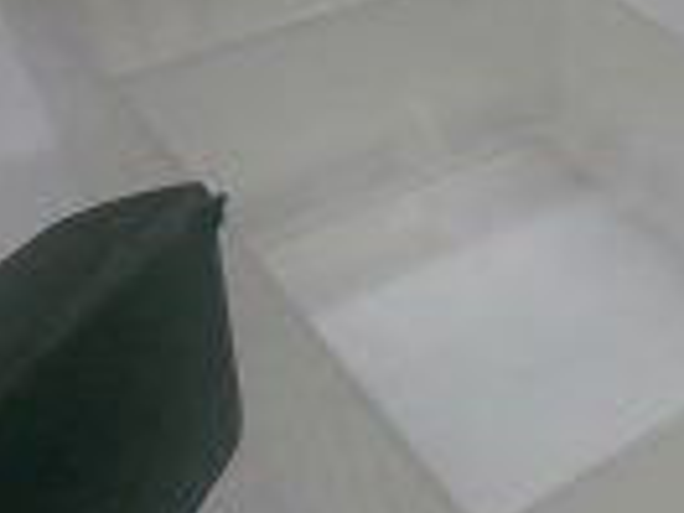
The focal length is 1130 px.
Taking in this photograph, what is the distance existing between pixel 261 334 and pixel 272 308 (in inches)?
0.72

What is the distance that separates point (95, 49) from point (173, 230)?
0.203 meters

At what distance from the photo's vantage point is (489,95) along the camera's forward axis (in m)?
0.315

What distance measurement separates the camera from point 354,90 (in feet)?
0.965

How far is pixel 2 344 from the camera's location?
0.257 feet

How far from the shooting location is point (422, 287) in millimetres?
292

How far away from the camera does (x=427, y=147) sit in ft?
1.038

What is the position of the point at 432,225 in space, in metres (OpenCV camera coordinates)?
(0.025, -0.008, 0.310)

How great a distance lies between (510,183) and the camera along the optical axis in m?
0.320

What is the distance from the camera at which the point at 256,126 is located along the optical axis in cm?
28.8

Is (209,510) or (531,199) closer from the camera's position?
(209,510)

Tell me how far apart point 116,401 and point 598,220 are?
0.234m

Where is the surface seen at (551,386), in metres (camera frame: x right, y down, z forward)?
(0.049, 0.030, 0.260)

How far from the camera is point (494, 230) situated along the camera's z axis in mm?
306

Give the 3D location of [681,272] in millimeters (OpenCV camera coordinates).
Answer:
(87, 4, 282)

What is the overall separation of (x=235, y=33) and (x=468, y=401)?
0.112m

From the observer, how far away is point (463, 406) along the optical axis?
0.848 feet

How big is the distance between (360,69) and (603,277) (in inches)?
3.17

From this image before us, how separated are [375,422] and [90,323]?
0.059 metres
